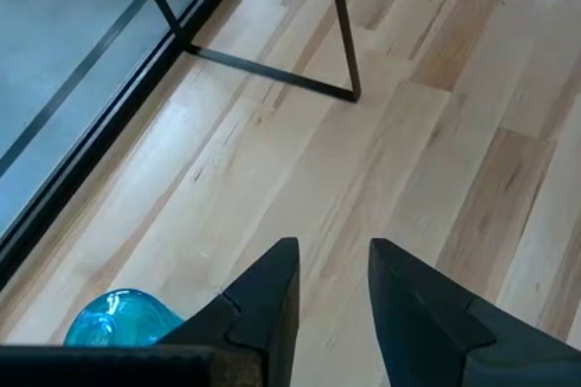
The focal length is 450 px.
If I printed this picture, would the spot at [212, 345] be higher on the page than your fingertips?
No.
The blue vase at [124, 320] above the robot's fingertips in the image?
No.
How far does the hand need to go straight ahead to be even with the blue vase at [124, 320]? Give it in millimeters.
Still 116mm.
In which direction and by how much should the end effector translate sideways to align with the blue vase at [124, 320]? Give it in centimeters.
Around 11.0cm to the left.
